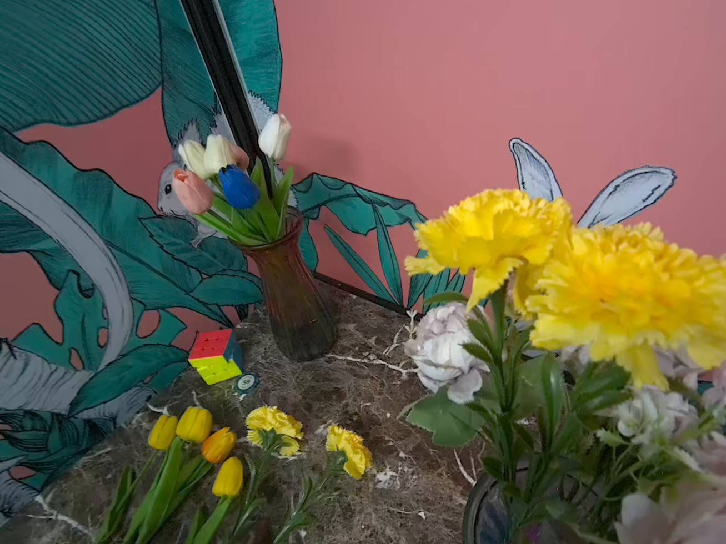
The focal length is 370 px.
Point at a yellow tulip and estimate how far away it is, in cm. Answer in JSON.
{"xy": [231, 474], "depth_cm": 46.1}
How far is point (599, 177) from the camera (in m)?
0.397
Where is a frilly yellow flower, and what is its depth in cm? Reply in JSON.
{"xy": [498, 232], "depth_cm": 14.9}
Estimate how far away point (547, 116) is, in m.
0.389
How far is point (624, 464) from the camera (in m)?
0.167
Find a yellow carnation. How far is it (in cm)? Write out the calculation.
Location: (343, 440)
Edges: (330, 427), (366, 469)
Apparent span = sqrt((366 - 330)**2 + (469 - 427)**2) = 55 px
Physical span ~ 6.5 cm
Distance = focal length * physical span / apparent span = 370 * 6.5 / 55 = 43.7 cm
